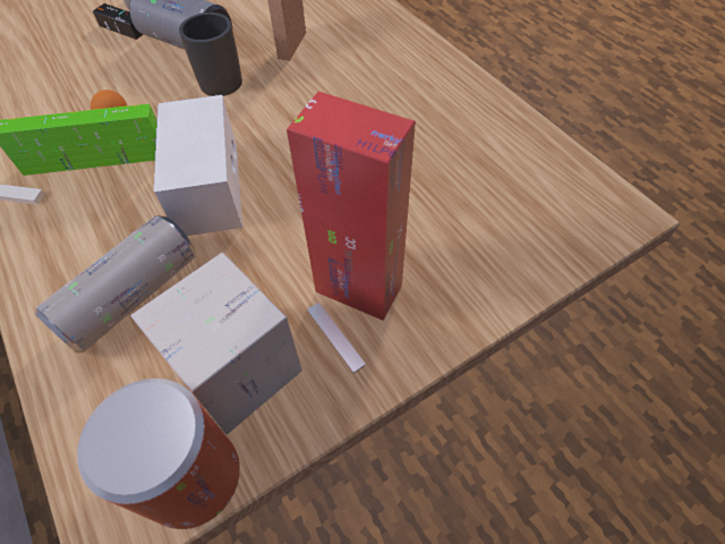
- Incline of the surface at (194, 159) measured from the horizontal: 0°
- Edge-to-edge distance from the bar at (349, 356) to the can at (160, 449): 11 cm
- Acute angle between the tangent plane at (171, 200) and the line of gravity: 0°
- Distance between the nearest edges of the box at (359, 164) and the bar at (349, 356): 1 cm
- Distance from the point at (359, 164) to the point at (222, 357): 16 cm
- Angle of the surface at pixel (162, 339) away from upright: 90°
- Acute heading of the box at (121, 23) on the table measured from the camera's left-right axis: 29°
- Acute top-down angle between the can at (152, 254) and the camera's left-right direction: 51°
